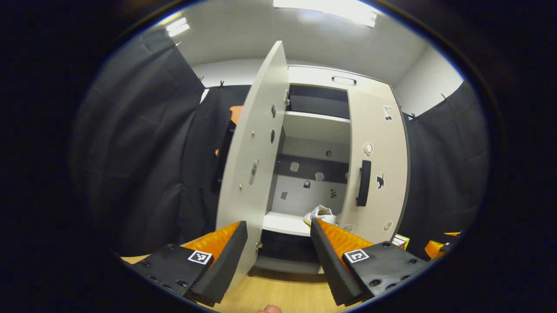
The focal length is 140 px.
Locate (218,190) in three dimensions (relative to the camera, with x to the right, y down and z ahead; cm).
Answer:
(-42.3, 25.4, 90.3)

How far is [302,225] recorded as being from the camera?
0.461 meters

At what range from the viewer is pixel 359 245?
75 mm

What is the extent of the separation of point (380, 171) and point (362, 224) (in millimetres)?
193

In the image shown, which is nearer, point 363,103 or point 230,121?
point 363,103

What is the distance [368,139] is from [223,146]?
88.3 cm

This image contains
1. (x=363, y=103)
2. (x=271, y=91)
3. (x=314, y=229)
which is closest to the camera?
(x=314, y=229)

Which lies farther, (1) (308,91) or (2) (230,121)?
(2) (230,121)

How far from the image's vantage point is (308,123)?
1.762 feet

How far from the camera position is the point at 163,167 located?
667 millimetres

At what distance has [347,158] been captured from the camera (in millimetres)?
665

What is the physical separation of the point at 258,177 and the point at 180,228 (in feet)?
3.233

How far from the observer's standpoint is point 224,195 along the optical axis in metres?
0.171

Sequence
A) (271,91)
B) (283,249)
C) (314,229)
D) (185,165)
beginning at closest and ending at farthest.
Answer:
(314,229)
(271,91)
(283,249)
(185,165)

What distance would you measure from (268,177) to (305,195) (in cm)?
36.5

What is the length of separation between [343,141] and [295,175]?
0.317 m

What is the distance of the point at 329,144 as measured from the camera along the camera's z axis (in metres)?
0.685

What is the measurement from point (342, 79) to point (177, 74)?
1037mm

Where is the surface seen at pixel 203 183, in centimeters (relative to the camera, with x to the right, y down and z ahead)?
(-56.1, 21.1, 93.1)

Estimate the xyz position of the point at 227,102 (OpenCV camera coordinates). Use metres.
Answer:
(-0.438, -0.555, 1.064)

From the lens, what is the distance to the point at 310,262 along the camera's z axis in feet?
1.442

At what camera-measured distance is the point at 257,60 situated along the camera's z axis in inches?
71.15

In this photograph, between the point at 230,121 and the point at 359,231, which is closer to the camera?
the point at 359,231
